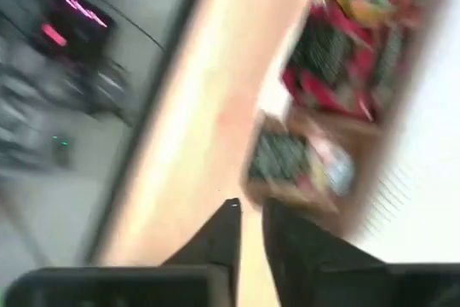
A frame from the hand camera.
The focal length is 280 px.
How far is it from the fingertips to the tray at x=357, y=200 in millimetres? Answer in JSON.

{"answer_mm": 144}

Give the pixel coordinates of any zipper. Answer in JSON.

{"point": null}

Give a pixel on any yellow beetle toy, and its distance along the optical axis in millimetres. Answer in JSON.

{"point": null, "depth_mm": null}

